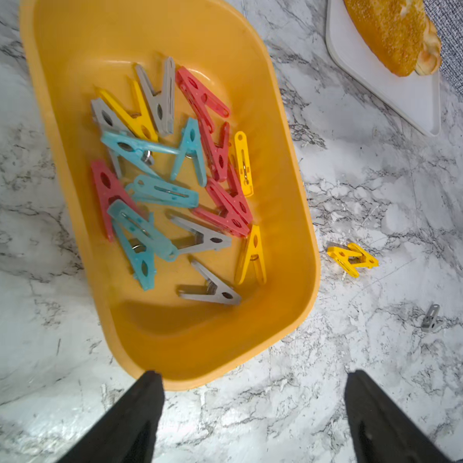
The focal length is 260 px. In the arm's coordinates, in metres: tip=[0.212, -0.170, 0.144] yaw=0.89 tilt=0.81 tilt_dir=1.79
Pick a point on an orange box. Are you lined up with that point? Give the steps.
Orange box: at (191, 341)
Where the gripper would land, going straight down: (158, 324)
Gap right in the picture ~ 0.023 m
Gap up in the picture ~ -0.012 m
Picture right, in the arm's axes = (cos(yaw), sin(yaw)) = (cos(0.89), sin(0.89)) = (0.629, 0.777)
Picture up, in the arm's axes = (-sin(yaw), cos(yaw)) = (-0.777, 0.629)
Move = gap right * picture right + gap up * picture up = 0.023 * (0.629, 0.777) + (-0.012) * (-0.777, 0.629) = (0.024, 0.010) m
Target = tip + move = (0.212, -0.170) + (0.024, 0.010) = (0.236, -0.160) m
Length of the move = sqrt(0.024**2 + 0.010**2) = 0.026 m
Lined up (within 0.02 m)? 0.026 >= 0.02, so no
